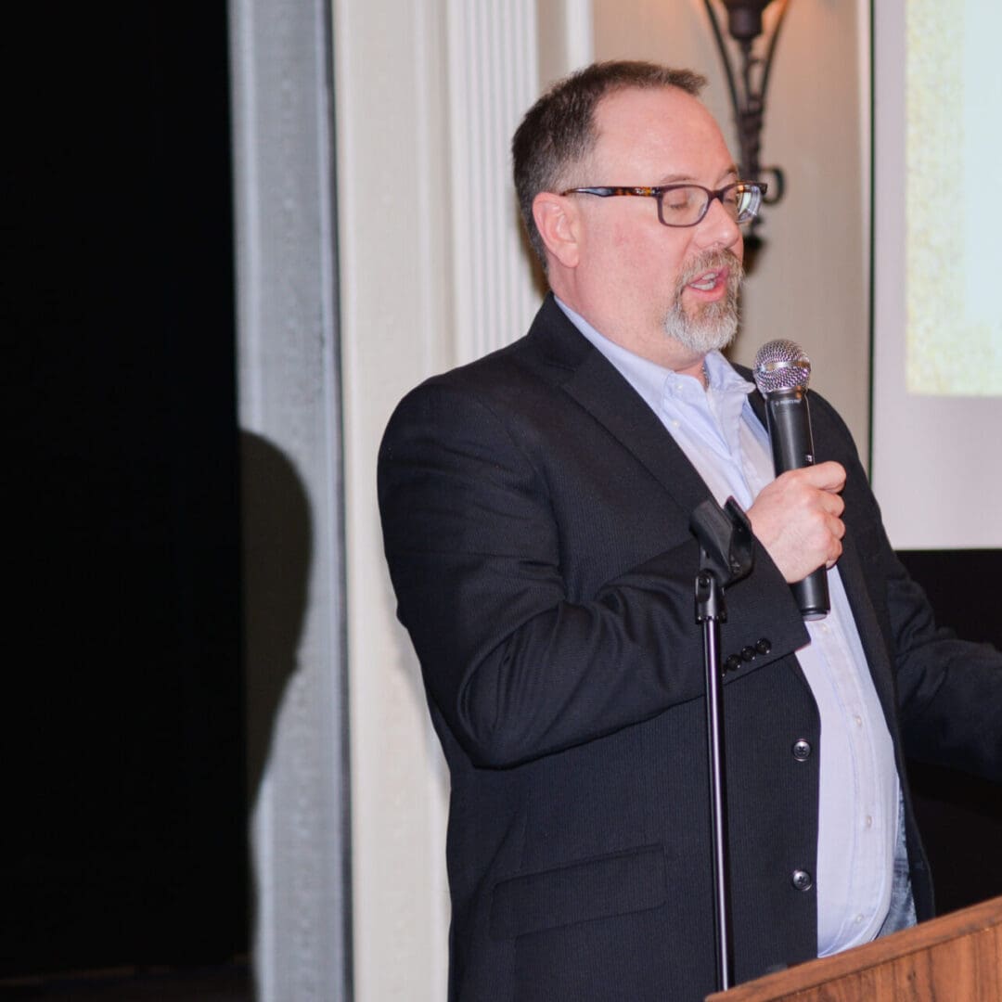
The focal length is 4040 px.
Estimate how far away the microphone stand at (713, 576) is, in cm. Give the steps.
Opposite edges: (713, 500), (732, 985)
Actual span: about 38.9 cm
Apparent span = sqrt((732 - 713)^2 + (985 - 500)^2) = 485 px
Distance from the camera = focal length * actual span / apparent span = 4040 * 38.9 / 485 = 324.0 cm
